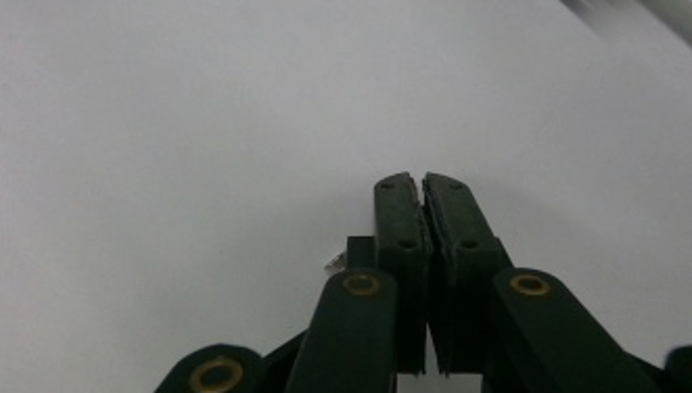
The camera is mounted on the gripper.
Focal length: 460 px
Prompt: need distance the surface at x=220, y=67 to the surface at x=5, y=28
Response: 6.9cm.

Prompt: Distance of the surface at x=107, y=306 from the lens?
Response: 11.9cm.

Prompt: Tell me the distance from the viewpoint to the surface at x=220, y=67.
Response: 12.8cm.

Prompt: Is the surface at x=500, y=145 farther from the camera than the surface at x=5, y=28? Reply YES or NO.
Response: NO.

Prompt: Need depth of the surface at x=233, y=11 from the camera.
Response: 13.1cm.

